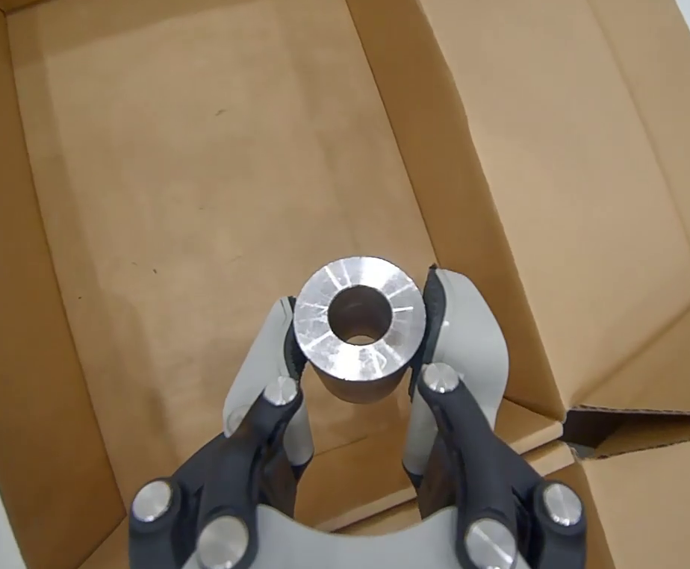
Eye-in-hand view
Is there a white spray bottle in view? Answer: No.
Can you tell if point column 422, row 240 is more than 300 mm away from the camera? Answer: No.
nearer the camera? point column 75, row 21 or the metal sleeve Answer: metal sleeve
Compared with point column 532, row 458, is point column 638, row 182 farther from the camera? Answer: Yes.
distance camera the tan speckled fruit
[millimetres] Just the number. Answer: Not in view.
